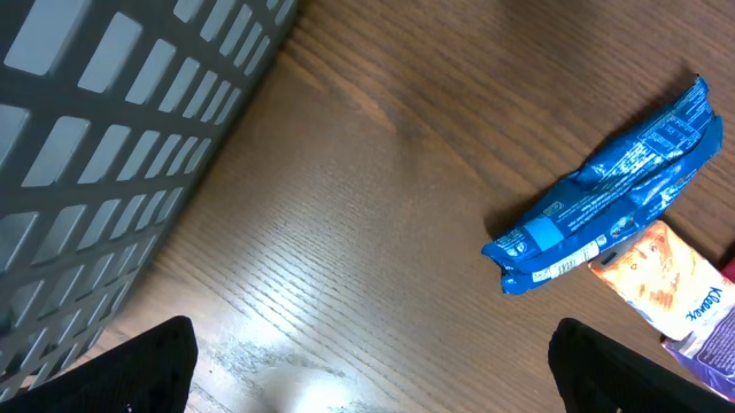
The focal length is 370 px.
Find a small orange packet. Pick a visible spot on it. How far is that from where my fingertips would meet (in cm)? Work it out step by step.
Where the fingertips would meet: at (366, 338), depth ≈ 9.5 cm
Small orange packet: at (659, 275), depth ≈ 25.1 cm
Ahead = object depth - fingertip depth = 25.1 - 9.5 = 15.6 cm
Right of the fingertips ≈ 19.8 cm
Down from the fingertips ≈ 1.3 cm
Straight-line distance = √(ahead² + right² + down²) = √(15.6² + 19.8² + 1.3²) = 25.2 cm
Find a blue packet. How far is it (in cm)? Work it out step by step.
Location: (608, 196)
Edge pixels: (586, 162), (637, 229)
Size in the image = √((637 - 586)² + (229 - 162)²) = 84 px
Actual size ≈ 5.6 cm
Depth = focal length · actual size / size in the image = 370 · 5.6 / 84 = 24.7 cm
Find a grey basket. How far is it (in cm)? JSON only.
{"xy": [103, 149], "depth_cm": 14.3}
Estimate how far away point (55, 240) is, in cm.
14.6
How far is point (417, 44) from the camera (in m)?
0.275
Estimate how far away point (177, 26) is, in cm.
14.2
